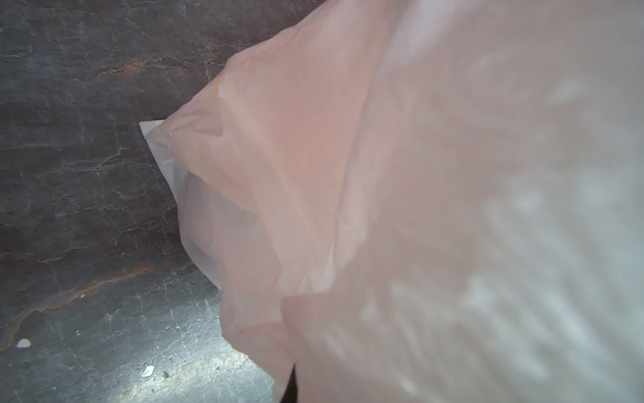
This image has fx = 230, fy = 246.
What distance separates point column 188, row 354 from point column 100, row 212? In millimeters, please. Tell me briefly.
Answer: roughly 133 millimeters
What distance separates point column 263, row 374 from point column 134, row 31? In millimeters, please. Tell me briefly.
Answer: roughly 328 millimeters
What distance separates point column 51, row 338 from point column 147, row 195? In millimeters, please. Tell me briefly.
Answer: roughly 112 millimeters
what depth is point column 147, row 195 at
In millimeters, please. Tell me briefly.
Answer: Looks like 198 millimeters.
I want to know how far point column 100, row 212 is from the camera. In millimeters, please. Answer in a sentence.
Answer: Its depth is about 183 millimeters.
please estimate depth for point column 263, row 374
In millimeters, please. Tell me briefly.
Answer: Looks like 219 millimeters.
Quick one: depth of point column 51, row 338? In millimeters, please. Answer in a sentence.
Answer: I'd estimate 163 millimeters.
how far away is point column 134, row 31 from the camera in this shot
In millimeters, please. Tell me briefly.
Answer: 210 millimeters, roughly.
